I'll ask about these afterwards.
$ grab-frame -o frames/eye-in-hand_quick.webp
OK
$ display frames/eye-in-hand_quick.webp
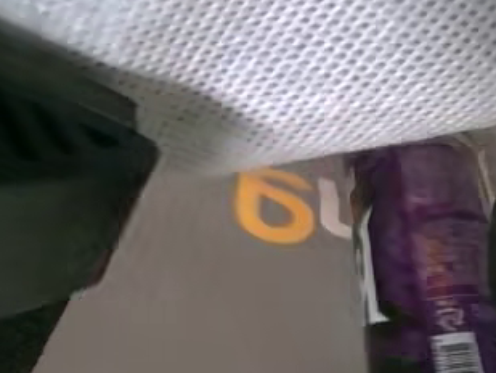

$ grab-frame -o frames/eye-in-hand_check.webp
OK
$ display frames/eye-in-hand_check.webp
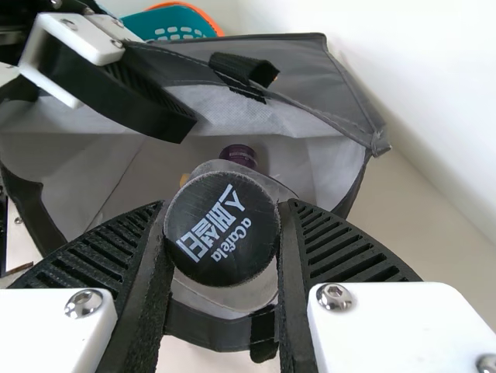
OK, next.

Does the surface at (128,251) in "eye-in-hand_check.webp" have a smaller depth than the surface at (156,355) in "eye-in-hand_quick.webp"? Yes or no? yes
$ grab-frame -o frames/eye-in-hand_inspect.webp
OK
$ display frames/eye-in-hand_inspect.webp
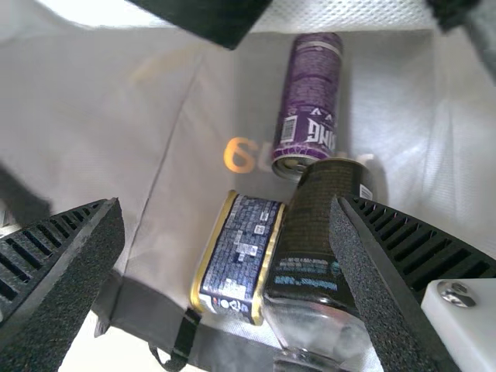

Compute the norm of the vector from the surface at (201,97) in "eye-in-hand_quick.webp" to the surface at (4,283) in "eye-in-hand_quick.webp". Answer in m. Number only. 0.03
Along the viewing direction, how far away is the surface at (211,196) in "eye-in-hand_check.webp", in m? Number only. 0.10
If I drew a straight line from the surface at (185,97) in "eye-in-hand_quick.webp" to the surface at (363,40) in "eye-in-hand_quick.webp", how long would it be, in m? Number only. 0.02
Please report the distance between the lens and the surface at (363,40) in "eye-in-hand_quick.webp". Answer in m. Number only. 0.07
